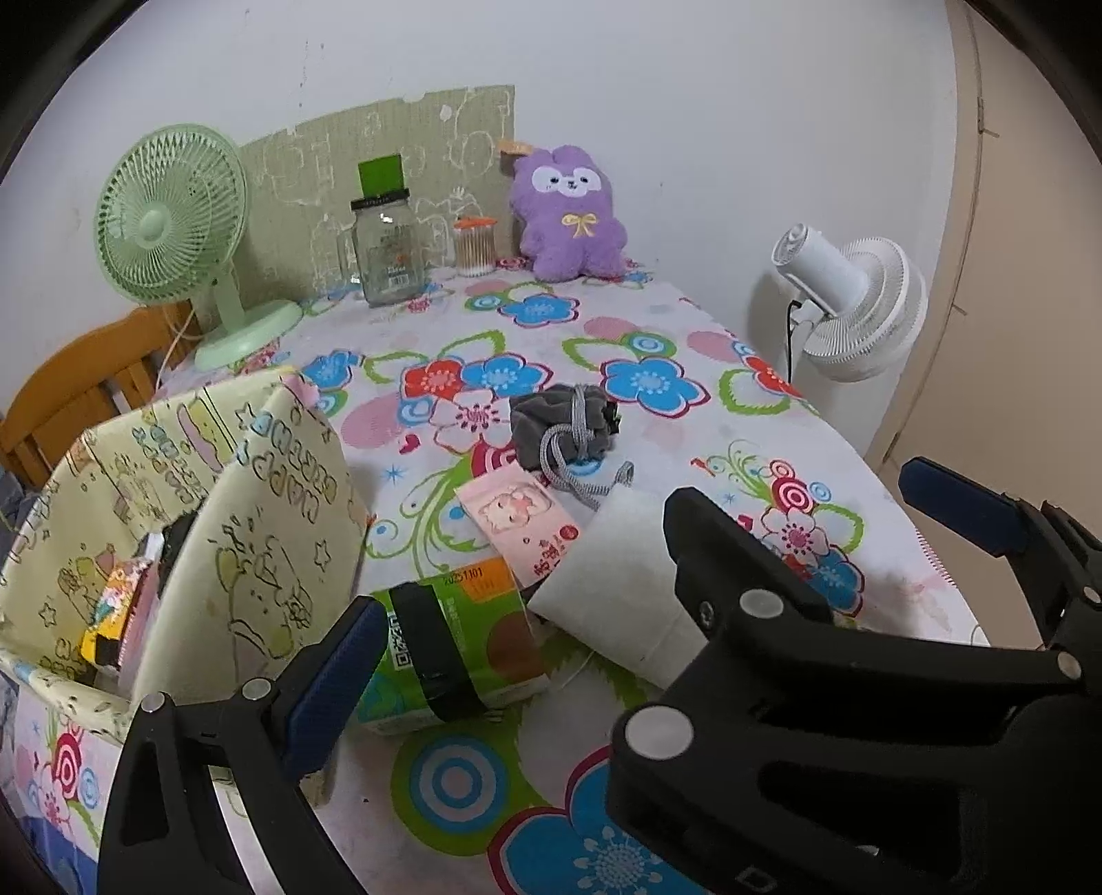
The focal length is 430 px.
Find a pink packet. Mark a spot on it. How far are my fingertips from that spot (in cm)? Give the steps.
Where the fingertips would meet: at (554, 591), depth: about 13.1 cm
Pink packet: at (522, 520), depth: about 20.2 cm
Forward = object depth - fingertip depth = 20.2 - 13.1 = 7.1 cm
Right of the fingertips: about -1.5 cm
Down from the fingertips: about -1.6 cm
Straight-line distance = sqrt(forward^2 + right^2 + down^2) = sqrt(7.1^2 + (-1.5)^2 + (-1.6)^2) = 7.4 cm
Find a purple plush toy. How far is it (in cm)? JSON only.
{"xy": [560, 197], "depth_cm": 44.0}
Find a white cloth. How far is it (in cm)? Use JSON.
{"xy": [610, 595], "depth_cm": 15.9}
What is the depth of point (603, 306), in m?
0.417
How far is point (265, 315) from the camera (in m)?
0.444
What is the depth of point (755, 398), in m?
0.292
